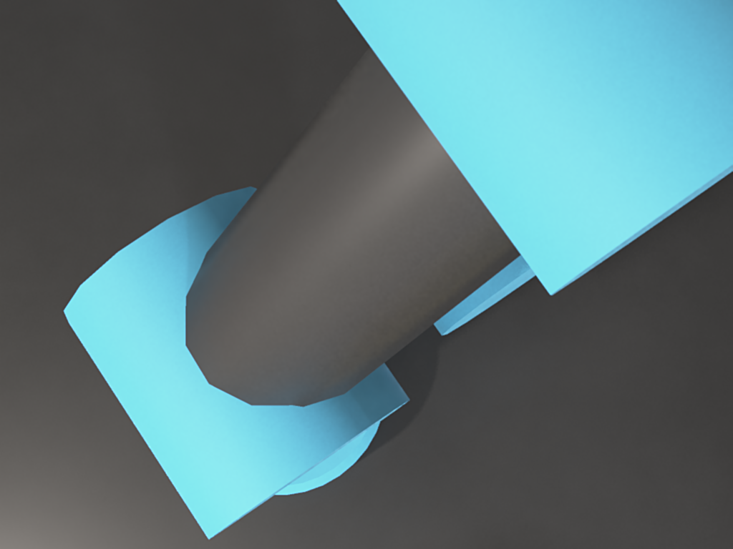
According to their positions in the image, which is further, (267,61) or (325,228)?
(267,61)

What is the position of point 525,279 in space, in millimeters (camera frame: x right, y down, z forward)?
(62, 2, 399)

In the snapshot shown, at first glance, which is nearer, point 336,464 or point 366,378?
point 366,378

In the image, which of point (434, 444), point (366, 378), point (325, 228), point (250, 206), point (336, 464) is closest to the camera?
point (325, 228)

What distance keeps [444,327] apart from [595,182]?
8.05 inches

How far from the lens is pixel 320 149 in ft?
0.751

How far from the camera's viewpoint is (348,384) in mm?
282

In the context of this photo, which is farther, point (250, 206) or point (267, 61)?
point (267, 61)

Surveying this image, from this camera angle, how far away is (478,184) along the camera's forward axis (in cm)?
19.3

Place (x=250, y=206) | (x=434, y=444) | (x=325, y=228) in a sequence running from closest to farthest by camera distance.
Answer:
(x=325, y=228), (x=250, y=206), (x=434, y=444)

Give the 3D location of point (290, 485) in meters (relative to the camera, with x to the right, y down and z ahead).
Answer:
(-0.034, 0.094, 0.459)

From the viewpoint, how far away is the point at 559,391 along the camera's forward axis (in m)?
0.500

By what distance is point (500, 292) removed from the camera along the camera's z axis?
0.365m

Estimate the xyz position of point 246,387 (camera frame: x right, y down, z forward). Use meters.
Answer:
(-0.033, 0.031, 0.280)

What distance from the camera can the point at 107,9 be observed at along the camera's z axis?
20.92 inches

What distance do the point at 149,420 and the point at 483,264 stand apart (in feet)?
0.405

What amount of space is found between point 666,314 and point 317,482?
0.622 ft

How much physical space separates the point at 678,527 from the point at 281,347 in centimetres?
30.2

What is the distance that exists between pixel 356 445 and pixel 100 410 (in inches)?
5.12

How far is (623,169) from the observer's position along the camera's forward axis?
0.542 ft

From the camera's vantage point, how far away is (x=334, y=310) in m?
0.244

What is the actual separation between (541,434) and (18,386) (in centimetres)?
25.5

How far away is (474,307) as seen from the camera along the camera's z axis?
1.155 feet
